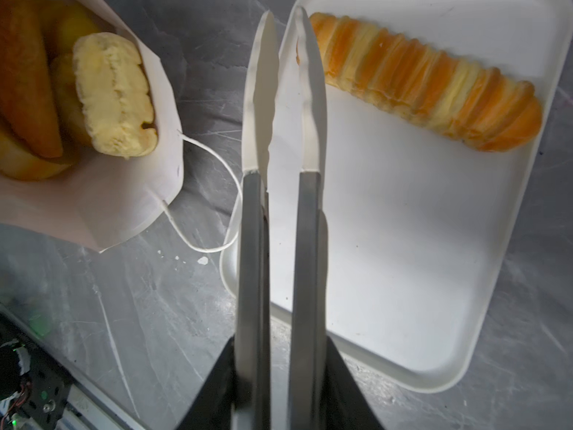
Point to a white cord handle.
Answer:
(224,163)

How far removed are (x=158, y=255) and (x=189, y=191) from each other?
0.08 meters

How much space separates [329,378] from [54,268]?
17.62 inches

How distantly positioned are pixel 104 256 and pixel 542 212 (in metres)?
0.46

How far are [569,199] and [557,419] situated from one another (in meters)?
0.14

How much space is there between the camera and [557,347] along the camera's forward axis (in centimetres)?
18.3

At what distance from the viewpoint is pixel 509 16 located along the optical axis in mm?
198

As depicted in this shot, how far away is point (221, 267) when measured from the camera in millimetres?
256

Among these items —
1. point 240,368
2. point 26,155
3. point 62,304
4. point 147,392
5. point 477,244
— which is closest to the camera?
point 240,368

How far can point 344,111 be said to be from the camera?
23.4 cm

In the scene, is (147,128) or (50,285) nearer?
(147,128)

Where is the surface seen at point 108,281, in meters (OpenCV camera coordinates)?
(-0.232, 0.081, 0.316)

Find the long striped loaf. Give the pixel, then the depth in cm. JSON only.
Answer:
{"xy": [421, 82], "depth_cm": 18.9}

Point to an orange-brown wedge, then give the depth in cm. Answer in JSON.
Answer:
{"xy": [20, 82], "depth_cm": 20.0}

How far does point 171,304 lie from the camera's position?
28.4 cm

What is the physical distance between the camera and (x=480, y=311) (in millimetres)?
197

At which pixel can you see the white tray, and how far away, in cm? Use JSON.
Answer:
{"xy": [406, 242], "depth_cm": 21.2}

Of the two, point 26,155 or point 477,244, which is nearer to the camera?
point 477,244

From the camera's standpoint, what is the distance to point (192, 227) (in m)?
0.28

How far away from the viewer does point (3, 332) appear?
35.6 centimetres

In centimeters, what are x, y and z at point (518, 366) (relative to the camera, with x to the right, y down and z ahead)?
(17.0, 10.4, 18.9)
